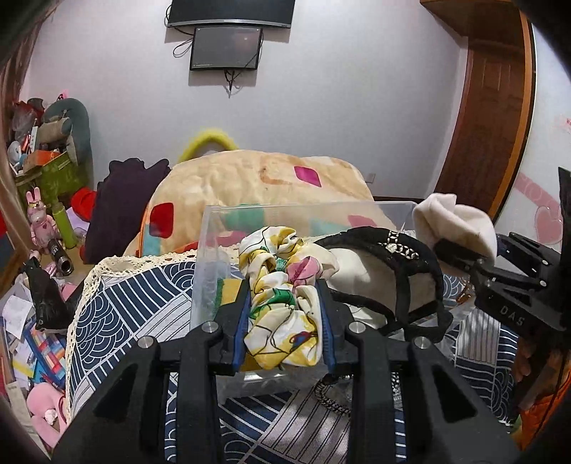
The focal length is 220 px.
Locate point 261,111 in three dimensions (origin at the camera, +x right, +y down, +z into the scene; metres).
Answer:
(-0.152, -0.749, 1.236)

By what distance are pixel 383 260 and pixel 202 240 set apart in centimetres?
13.7

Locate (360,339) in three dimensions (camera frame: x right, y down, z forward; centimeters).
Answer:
(2.6, 3.8, 6.7)

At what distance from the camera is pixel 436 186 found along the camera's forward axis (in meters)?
1.882

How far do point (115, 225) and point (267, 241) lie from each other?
0.539 metres

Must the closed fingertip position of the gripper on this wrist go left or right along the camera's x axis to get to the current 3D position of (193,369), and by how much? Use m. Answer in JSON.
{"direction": "left", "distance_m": 0.028}

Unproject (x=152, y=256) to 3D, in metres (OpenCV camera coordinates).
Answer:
(-0.176, 0.034, 0.249)

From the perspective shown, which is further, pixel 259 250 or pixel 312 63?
pixel 312 63

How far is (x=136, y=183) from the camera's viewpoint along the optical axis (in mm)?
527

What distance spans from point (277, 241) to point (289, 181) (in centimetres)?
51.7

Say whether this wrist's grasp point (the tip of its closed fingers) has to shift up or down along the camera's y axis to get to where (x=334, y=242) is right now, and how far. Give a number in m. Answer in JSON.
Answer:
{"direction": "up", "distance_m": 0.025}

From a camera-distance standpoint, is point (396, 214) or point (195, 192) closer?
point (396, 214)

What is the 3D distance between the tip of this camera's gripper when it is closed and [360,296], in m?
0.064

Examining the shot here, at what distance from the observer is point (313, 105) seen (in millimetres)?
1280

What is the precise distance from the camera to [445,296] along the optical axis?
208mm

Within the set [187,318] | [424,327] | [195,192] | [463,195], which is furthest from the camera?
[463,195]

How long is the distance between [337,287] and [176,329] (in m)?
0.148

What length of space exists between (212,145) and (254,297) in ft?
4.494

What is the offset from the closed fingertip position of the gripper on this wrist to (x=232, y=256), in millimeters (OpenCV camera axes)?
(-60, -6, 111)

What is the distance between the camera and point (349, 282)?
15.9 cm

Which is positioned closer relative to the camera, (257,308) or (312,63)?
(257,308)

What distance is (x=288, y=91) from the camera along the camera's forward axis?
3.891 ft

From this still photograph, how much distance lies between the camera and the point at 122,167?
55.2cm

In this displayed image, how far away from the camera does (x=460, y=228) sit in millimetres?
122

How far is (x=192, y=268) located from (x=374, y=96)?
65.69 inches

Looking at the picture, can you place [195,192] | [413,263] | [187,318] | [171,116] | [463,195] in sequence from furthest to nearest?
[463,195] > [171,116] > [195,192] > [187,318] > [413,263]

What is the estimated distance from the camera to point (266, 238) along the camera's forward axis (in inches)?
4.98
